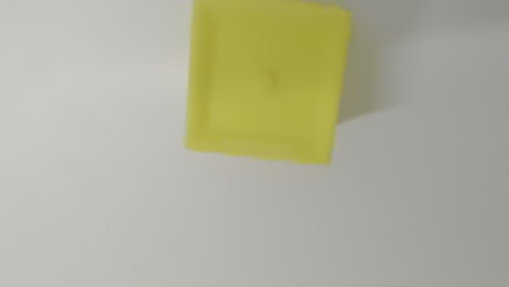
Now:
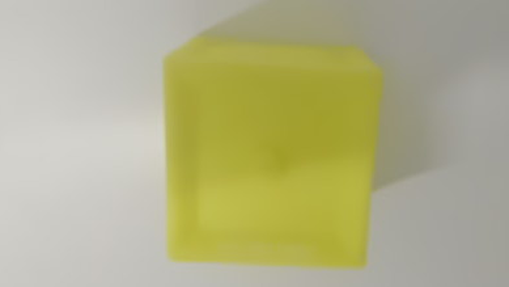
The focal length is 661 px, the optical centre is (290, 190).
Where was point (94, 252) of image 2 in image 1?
[119, 156]
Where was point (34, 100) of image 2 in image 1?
[82, 29]
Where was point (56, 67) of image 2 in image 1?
[102, 4]
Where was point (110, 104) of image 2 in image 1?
[141, 36]
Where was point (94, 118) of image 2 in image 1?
[128, 47]
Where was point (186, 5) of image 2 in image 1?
out of view
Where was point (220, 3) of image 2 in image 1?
out of view
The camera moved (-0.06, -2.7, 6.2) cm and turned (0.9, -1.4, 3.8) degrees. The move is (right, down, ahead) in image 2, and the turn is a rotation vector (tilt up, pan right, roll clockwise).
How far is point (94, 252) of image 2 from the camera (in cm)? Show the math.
In image 1: (119, 156)
Lens distortion: small
Corrected for the turn = (119, 156) rotated by (-0.9, 1.4, -3.8) degrees = (135, 177)
Parallax in y = 177 - 252 = -75 px
Pixels from centre = 177 - 190 = -13 px
Depth = (focal length * move down - pixels from centre * move ahead) / parallax = (661 * (-2.7) - (-13) * 6.2) / (-75) = (-1784.7 - (-80.6)) / (-75) = -1704.1 / (-75) = 22.7 cm
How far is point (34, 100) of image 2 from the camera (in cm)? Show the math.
In image 1: (82, 29)
Lens distortion: small
Corrected for the turn = (82, 29) rotated by (-0.9, 1.4, -3.8) degrees = (91, 55)
Parallax in x = 91 - 34 = 57 px
Pixels from centre = 91 - 290 = -199 px
Depth = (focal length * move right - pixels from centre * move ahead) / parallax = (661 * (-0.06) - (-199) * 6.2) / 57 = (-39.66 - (-1233.8)) / 57 = 1194.14 / 57 = 20.9 cm
